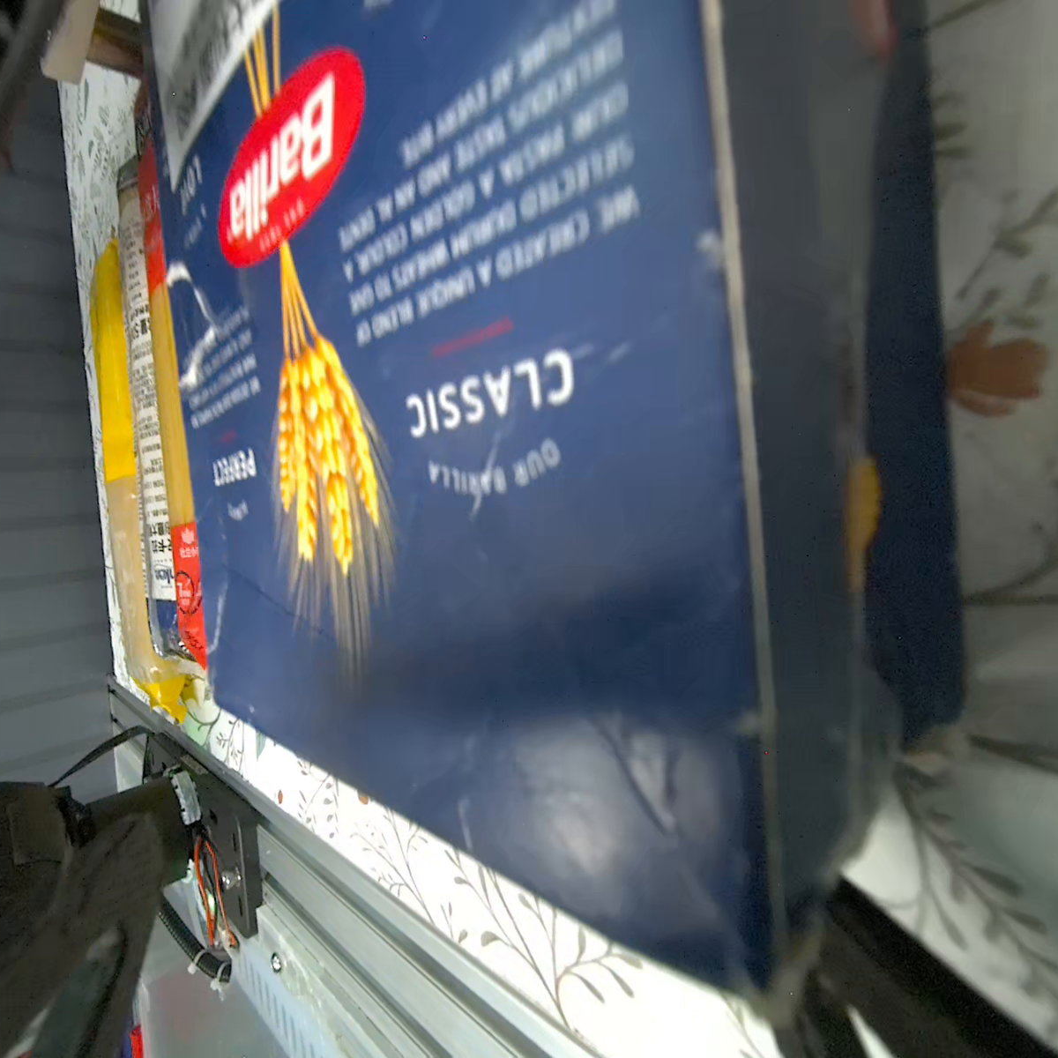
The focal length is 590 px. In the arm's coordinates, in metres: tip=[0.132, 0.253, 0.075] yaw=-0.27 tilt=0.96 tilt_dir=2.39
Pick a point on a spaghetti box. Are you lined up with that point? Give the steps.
Spaghetti box: at (518, 226)
Going straight down, the gripper lands at: (443, 854)
Gap right in the picture ~ 0.024 m
Gap up in the picture ~ 0.081 m
Picture right, in the arm's axes = (cos(yaw), sin(yaw)) = (cos(-0.27), sin(-0.27)) = (0.964, -0.267)
Picture up, in the arm's axes = (-sin(yaw), cos(yaw)) = (0.267, 0.964)
Move = gap right * picture right + gap up * picture up = 0.024 * (0.964, -0.267) + 0.081 * (0.267, 0.964) = (0.045, 0.072) m
Goal = tip + move = (0.132, 0.253) + (0.045, 0.072) = (0.177, 0.325) m
Length of the move = sqrt(0.045**2 + 0.072**2) = 0.085 m
Lined up (within 0.02 m)? 0.085 >= 0.02, so no
